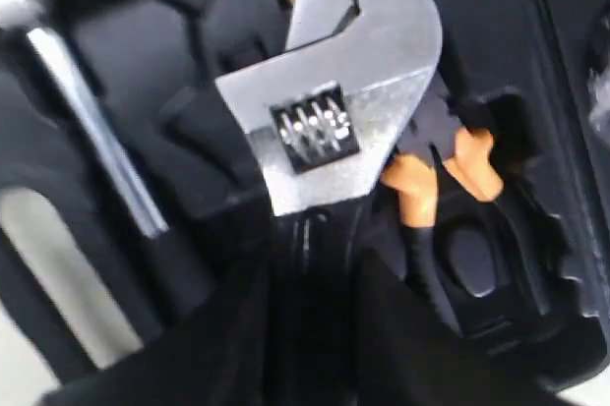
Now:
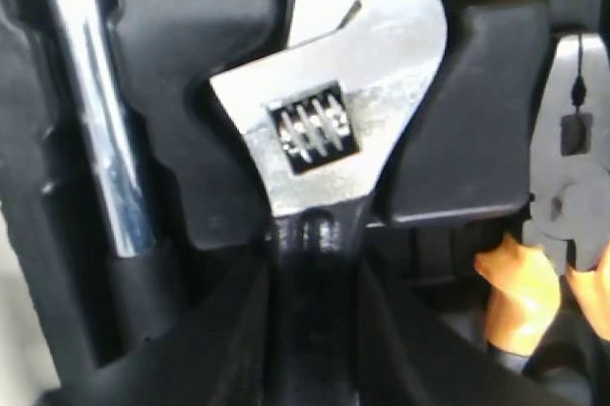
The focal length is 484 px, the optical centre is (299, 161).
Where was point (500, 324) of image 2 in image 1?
[408, 211]
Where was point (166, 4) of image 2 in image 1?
[130, 79]
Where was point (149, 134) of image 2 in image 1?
[144, 158]
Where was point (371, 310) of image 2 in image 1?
on the gripper
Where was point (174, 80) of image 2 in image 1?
[149, 121]
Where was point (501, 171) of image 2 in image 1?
hidden
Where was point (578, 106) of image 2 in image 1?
hidden
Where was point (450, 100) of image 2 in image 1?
hidden
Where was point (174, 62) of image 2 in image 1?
[145, 111]
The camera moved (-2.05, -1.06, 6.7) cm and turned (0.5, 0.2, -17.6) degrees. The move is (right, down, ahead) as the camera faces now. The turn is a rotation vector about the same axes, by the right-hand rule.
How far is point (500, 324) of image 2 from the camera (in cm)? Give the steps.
Same point in image 1: (408, 211)
Lens distortion: small
Corrected for the turn = (408, 211) rotated by (-0.5, -0.2, 17.6) degrees = (386, 246)
Parallax in x = 386 - 500 = -114 px
Pixels from centre = 386 - 299 = 87 px
Depth = (focal length · move right - pixels from centre · move ahead) / parallax = (484 · (-2.05) - 87 · 6.7) / (-114) = (-992.2 - 582.9) / (-114) = -1575.1 / (-114) = 13.8 cm
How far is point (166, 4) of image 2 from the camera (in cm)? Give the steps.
Same point in image 1: (130, 79)
Lens distortion: small
Corrected for the turn = (130, 79) rotated by (-0.5, -0.2, 17.6) degrees = (161, 36)
Parallax in y = 36 - 4 = 32 px
Pixels from centre = 36 - 161 = -125 px
Depth = (focal length · move down - pixels from centre · move ahead) / parallax = (484 · (-1.06) - (-125) · 6.7) / 32 = (-513.04 - (-837.5)) / 32 = 324.46 / 32 = 10.1 cm
